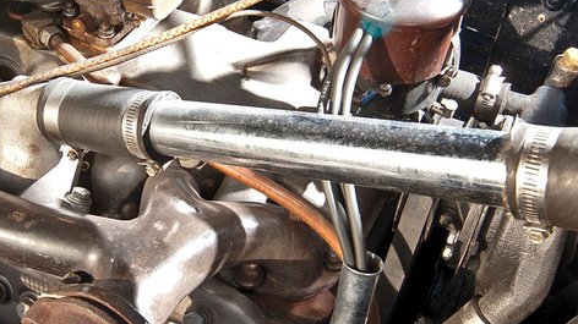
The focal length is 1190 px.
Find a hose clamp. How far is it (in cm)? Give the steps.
Location: (533, 174)
Edges: (528, 224), (536, 125)
Span in pixels = sqrt((536 - 528)**2 + (224 - 125)**2) = 99 px
Physical span ~ 6.8 cm
Distance = focal length * physical span / span in pixels = 1190 * 6.8 / 99 = 81.7 cm
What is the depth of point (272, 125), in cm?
91.0
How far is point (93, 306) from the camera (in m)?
0.977
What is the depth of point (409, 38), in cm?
103.0
